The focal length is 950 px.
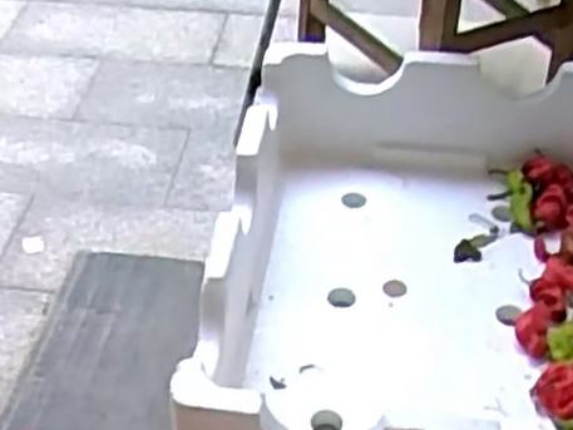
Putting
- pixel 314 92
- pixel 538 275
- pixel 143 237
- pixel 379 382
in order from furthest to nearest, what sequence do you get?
pixel 143 237, pixel 314 92, pixel 538 275, pixel 379 382

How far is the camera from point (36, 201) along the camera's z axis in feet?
6.890

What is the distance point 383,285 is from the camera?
108.0 centimetres

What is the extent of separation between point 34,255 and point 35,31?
3.113ft

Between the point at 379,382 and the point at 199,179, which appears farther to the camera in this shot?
the point at 199,179

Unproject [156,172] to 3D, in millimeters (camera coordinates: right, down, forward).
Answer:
(-309, -101, 2230)

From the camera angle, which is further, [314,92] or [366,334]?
[314,92]

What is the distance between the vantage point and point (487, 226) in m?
1.164

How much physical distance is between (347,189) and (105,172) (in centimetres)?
120.0

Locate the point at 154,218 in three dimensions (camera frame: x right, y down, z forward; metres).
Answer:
(-0.293, 0.008, 2.092)

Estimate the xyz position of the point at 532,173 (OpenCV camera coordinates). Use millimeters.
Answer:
(309, -52, 1207)

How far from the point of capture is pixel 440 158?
1.263 m

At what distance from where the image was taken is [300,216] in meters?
1.166

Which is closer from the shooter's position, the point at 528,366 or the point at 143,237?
the point at 528,366

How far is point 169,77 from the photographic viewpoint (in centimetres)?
263.8

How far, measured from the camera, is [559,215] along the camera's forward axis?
115.3 cm

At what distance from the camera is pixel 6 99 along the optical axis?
8.285 ft

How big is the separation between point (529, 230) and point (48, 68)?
185.2 cm

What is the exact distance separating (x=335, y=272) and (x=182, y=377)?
35.8 centimetres

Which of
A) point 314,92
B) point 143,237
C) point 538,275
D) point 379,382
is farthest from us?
point 143,237

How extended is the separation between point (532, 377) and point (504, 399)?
38mm

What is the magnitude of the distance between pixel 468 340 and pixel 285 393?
21.0 centimetres

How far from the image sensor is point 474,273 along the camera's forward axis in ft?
3.612
